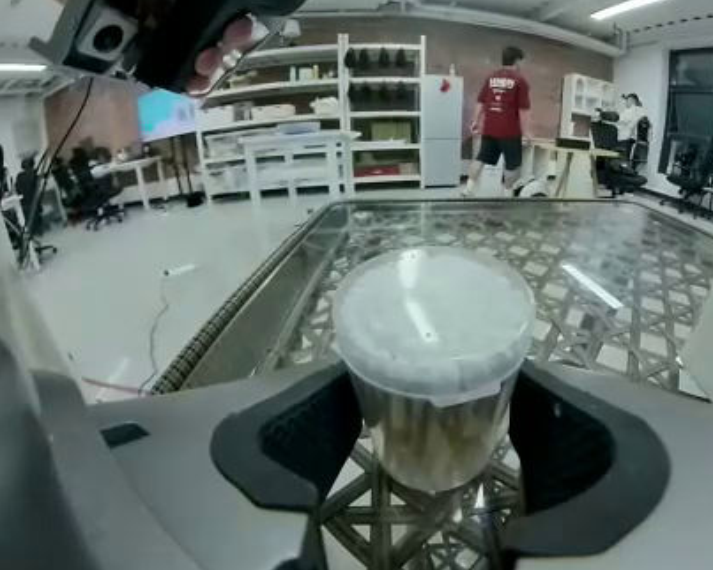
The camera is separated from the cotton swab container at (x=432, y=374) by 6 cm.
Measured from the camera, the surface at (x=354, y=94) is 277 cm away.
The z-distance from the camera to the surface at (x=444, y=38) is 260 cm.
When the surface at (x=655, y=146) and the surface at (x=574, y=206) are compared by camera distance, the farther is the surface at (x=655, y=146).
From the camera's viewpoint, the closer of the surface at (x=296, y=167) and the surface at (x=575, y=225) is the surface at (x=575, y=225).
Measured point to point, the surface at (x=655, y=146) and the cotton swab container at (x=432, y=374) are 539 cm apart.
